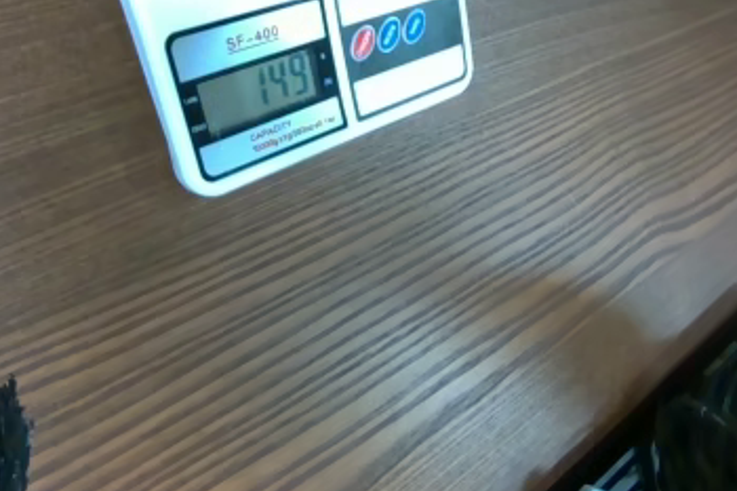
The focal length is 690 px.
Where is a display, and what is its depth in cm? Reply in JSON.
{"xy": [266, 89], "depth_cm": 26.0}
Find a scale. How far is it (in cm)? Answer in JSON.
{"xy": [304, 47], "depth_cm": 26.7}
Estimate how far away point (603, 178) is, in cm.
41.6
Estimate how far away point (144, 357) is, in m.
0.259
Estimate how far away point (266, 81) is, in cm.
25.9
